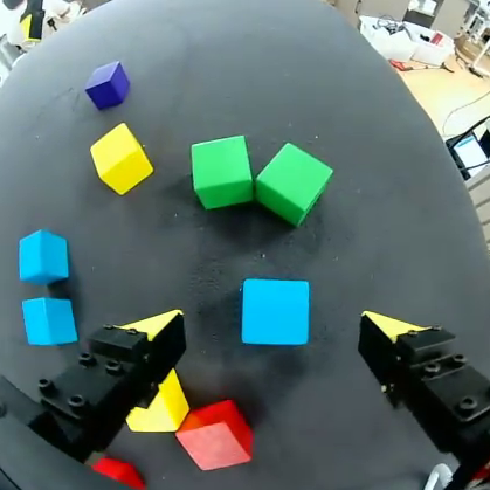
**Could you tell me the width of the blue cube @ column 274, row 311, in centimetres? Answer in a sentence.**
Width-wise, the blue cube @ column 274, row 311 comes in at 3.1 cm.

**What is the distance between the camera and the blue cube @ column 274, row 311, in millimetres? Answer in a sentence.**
The distance between the lens and the blue cube @ column 274, row 311 is 106 mm.

